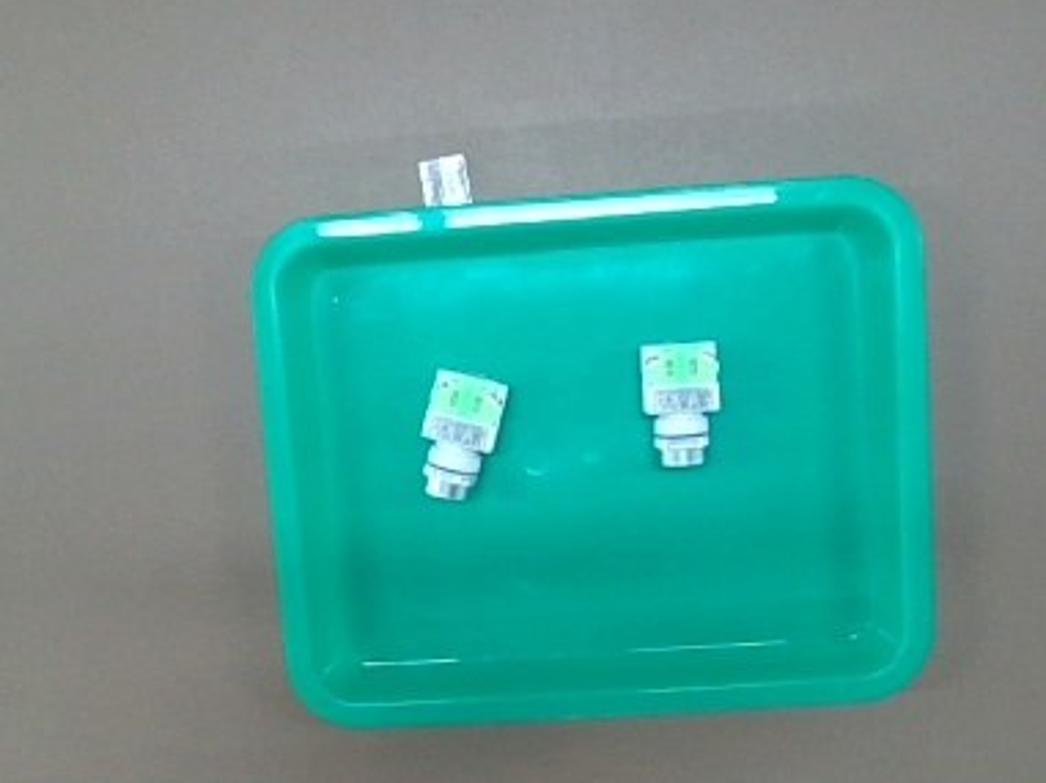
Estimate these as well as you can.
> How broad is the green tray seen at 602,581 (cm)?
32.9
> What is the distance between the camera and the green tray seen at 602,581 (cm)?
56.5
